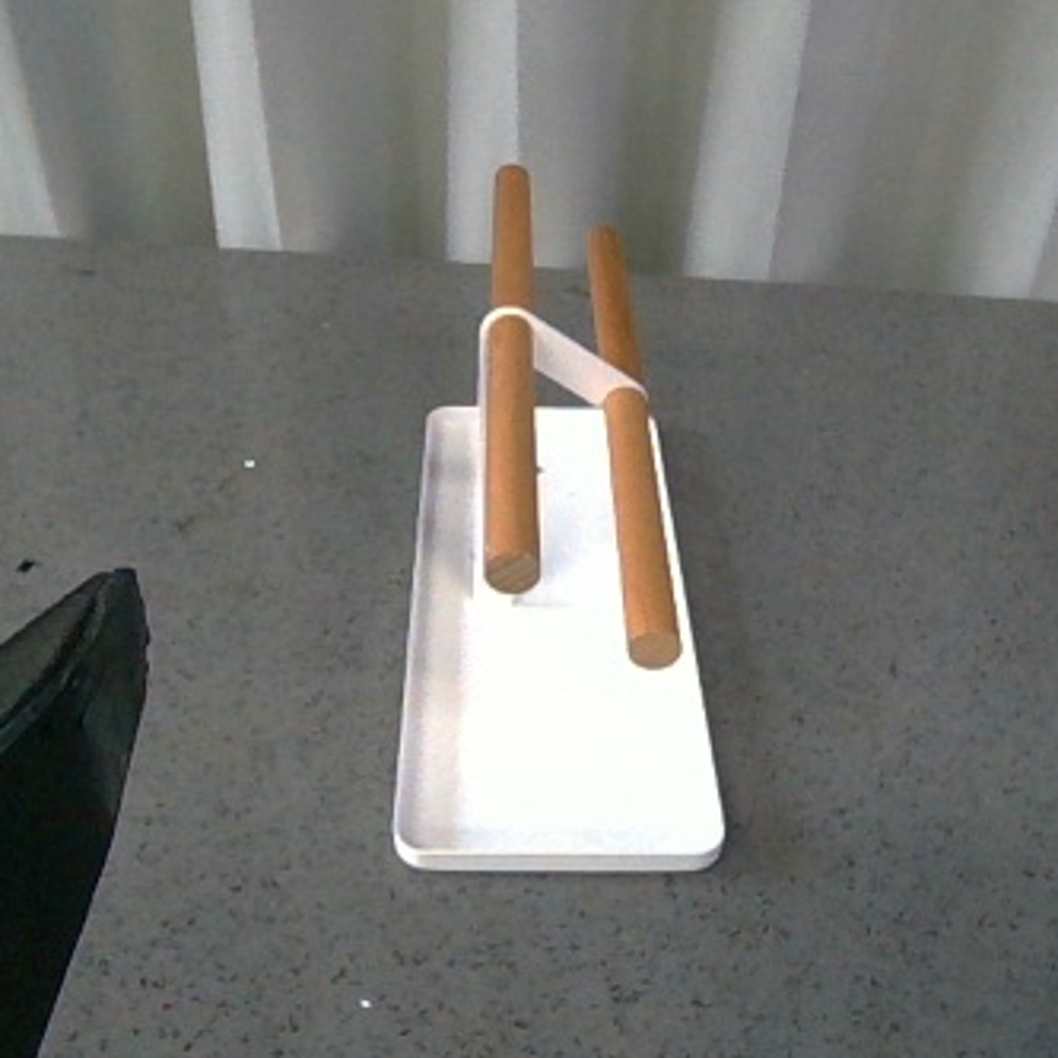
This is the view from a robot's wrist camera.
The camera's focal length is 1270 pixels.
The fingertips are 0.276m off the tabletop.
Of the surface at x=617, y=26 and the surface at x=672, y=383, the surface at x=617, y=26 is higher.
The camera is 0.347m above the tabletop.
